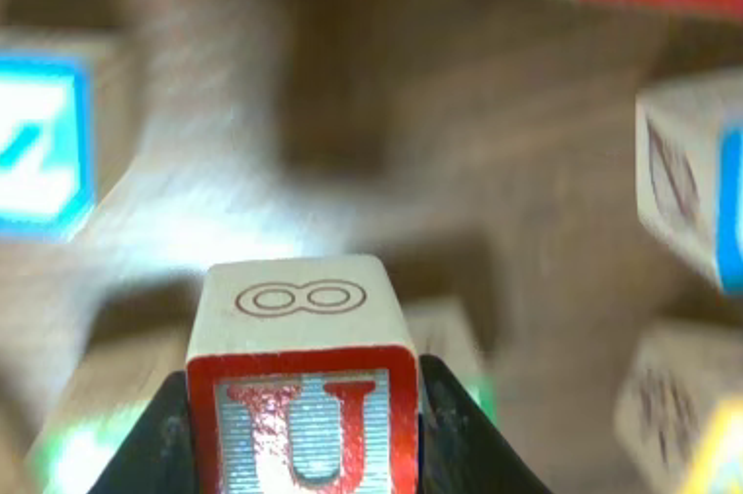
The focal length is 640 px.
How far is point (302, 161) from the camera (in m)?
0.139
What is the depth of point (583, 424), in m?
0.161
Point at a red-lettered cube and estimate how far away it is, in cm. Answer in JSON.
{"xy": [304, 366], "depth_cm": 8.1}
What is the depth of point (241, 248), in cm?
14.7
